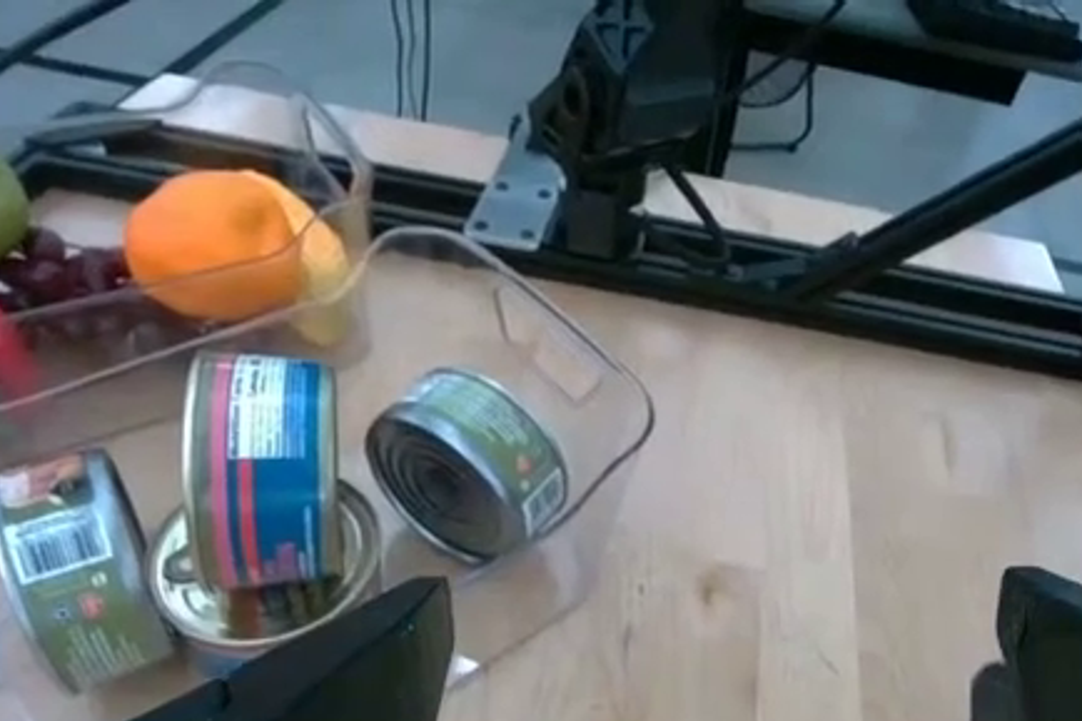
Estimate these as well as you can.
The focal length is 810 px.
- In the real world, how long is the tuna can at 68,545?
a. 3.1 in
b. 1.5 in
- a
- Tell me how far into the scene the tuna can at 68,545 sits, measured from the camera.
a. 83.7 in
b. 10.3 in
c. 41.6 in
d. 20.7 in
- b
